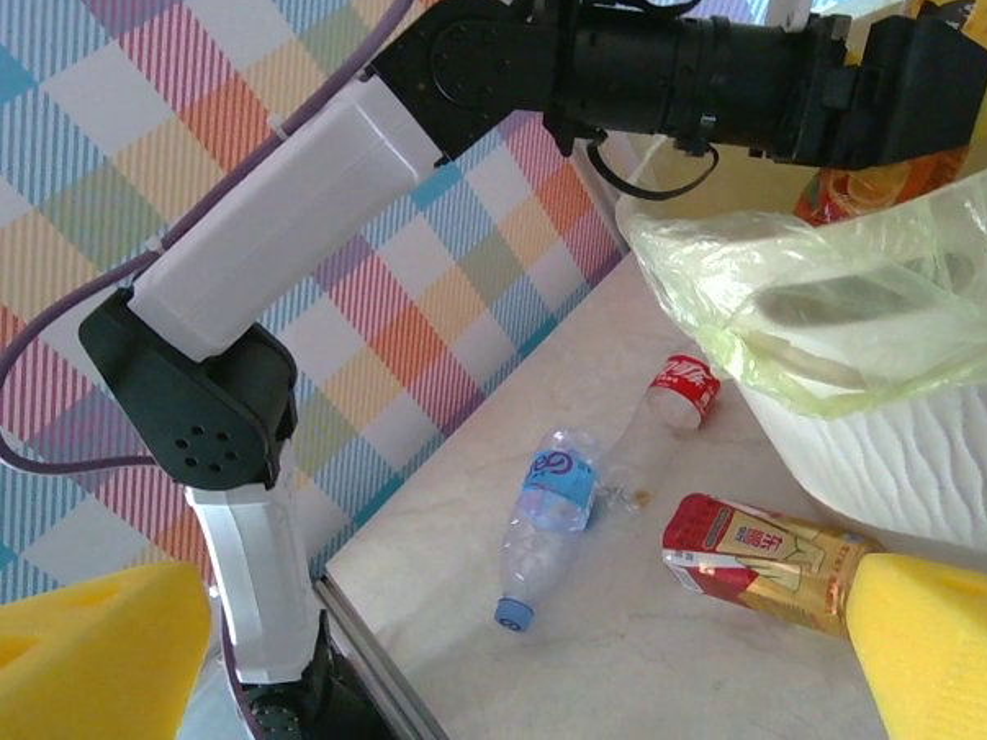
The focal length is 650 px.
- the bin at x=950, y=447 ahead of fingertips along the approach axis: 20.5 centimeters
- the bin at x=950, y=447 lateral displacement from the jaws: right by 22.1 centimeters
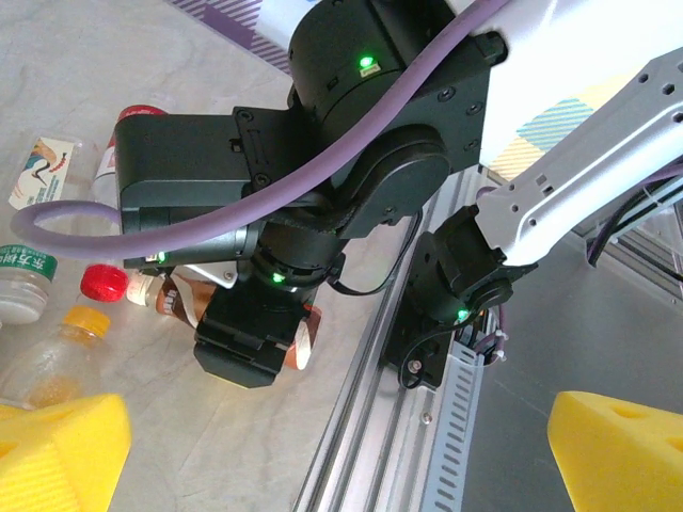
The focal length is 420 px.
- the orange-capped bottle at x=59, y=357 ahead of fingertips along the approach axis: 17.7 centimeters
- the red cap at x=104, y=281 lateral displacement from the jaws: left by 17.9 centimeters
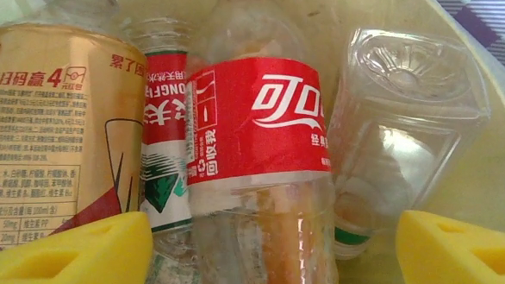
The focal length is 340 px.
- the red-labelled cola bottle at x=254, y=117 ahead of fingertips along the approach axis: 4.8 centimeters
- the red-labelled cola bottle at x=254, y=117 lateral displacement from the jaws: left by 0.7 centimeters
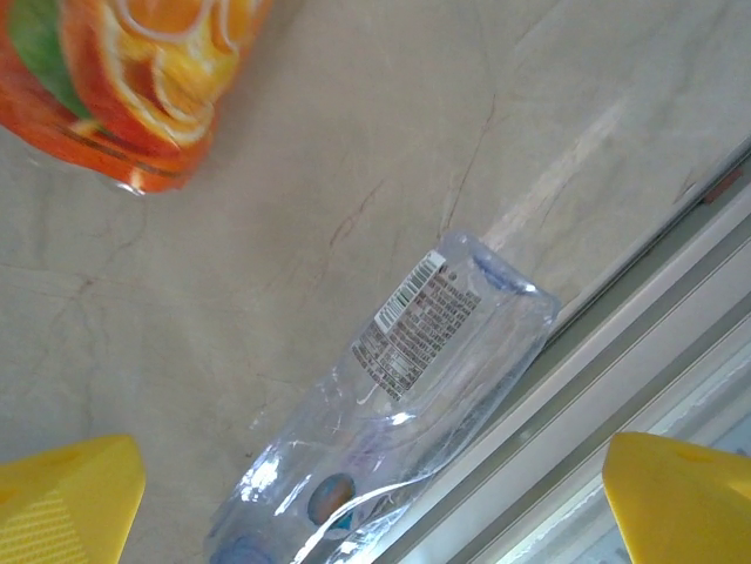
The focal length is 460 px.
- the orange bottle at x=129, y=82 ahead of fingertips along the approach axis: 5.1 centimeters
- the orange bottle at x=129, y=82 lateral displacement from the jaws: left by 5.8 centimeters
